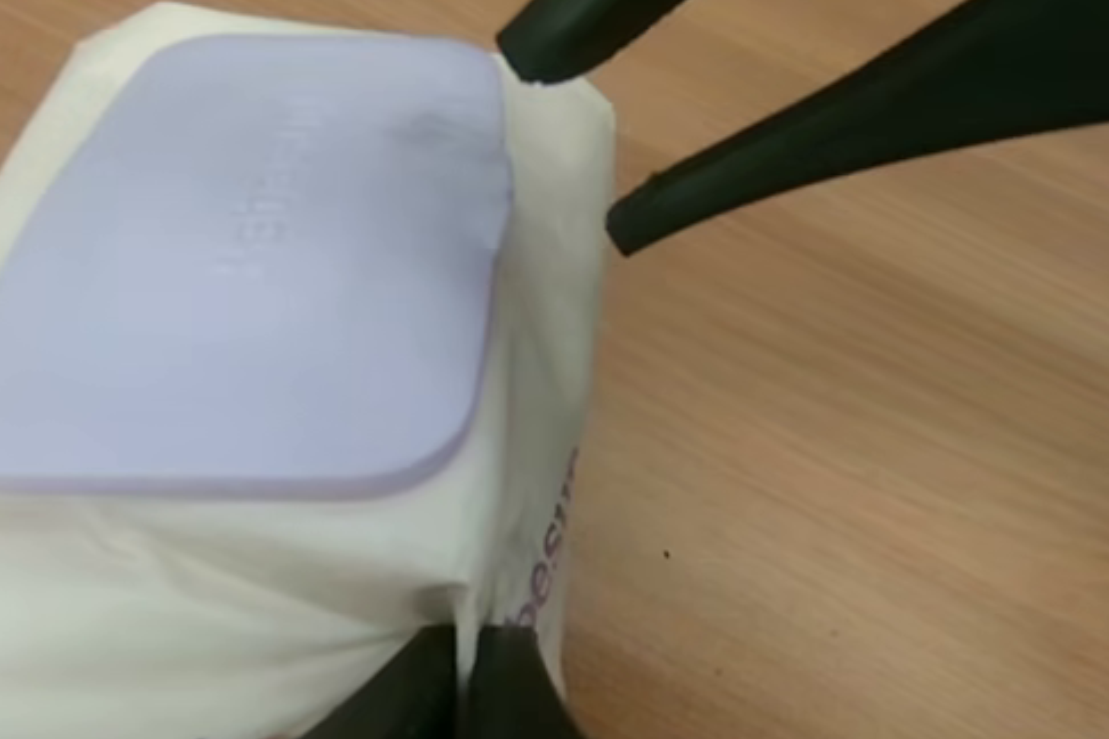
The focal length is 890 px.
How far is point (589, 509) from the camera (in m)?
0.219
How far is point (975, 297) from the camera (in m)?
0.293
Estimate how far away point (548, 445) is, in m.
0.144
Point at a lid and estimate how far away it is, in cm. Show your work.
Pixel: (236, 272)
Opposite edges: (7, 258), (493, 270)
Size in pixels = sqrt((493 - 7)**2 + (270 - 258)**2) = 486 px
Physical size ~ 7.2 cm
Depth = focal length * physical size / size in pixels = 890 * 7.2 / 486 = 13.2 cm
